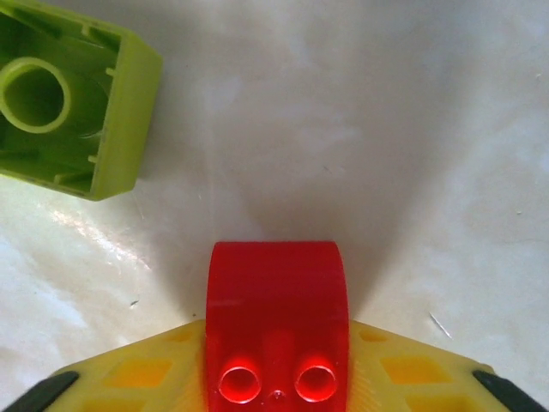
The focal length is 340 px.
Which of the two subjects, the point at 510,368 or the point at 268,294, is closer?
the point at 268,294

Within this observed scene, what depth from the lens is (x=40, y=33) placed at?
0.074 metres

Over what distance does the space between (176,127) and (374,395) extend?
2.84 inches

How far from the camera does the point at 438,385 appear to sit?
59 millimetres

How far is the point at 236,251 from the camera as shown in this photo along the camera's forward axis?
0.080 m

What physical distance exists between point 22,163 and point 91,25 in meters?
0.033

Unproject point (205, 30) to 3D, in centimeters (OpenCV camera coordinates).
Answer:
(-1.6, -4.3, 8.0)

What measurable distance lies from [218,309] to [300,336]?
0.70 inches

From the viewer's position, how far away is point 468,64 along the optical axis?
3.25 inches

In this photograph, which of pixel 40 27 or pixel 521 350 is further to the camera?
pixel 521 350

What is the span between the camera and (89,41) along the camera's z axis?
0.075m

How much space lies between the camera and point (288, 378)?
2.75 inches

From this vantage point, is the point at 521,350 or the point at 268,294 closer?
the point at 268,294

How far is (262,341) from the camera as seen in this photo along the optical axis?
6.9cm

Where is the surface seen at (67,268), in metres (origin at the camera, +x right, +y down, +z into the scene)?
(-0.055, 0.016, 0.089)

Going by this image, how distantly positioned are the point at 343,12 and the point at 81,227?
0.278ft

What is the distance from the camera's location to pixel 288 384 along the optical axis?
0.070 meters

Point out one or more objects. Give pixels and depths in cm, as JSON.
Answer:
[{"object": "upturned green lego", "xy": [69, 120], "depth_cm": 6.6}, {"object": "red lego", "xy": [276, 300], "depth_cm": 7.0}, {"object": "table", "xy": [402, 129], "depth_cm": 8.5}]
